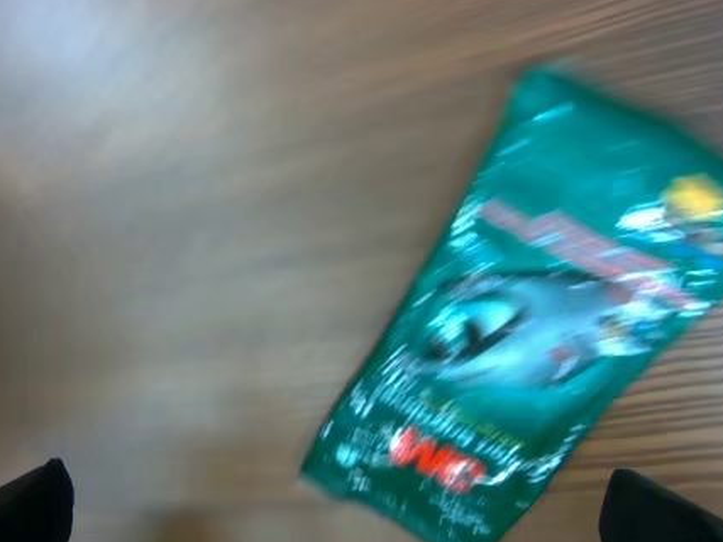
> you're the gripper. is the packet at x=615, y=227 less than 10cm from your fingertips?
No
